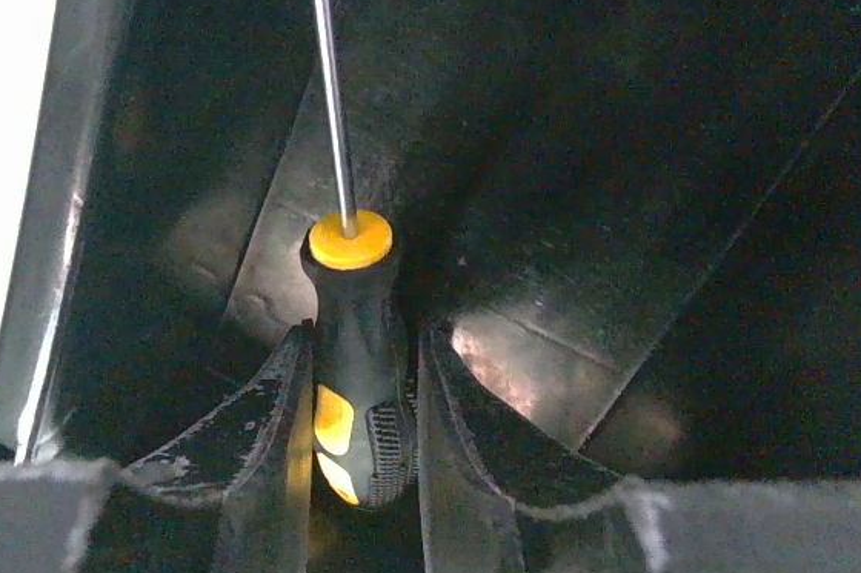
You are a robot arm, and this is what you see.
The screwdriver has a depth from the camera of 0.129 m.
